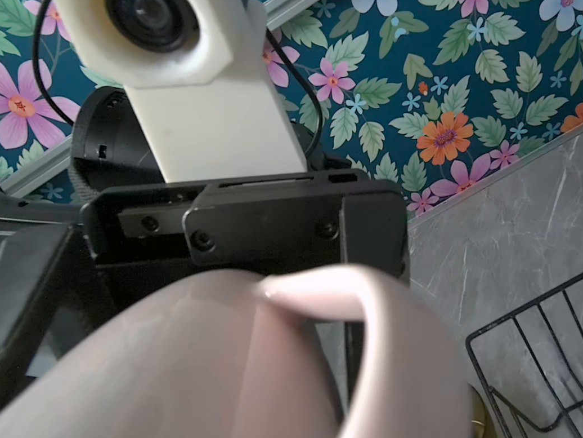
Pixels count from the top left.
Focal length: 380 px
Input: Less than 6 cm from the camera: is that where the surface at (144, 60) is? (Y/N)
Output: N
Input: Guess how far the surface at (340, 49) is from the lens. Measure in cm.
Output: 55.1 cm
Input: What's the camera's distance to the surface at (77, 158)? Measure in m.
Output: 0.227 m
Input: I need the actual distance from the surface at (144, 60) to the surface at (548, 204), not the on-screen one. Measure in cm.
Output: 57.8 cm
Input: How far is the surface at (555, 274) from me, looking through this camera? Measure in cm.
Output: 43.6 cm
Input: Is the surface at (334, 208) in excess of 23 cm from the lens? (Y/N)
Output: N
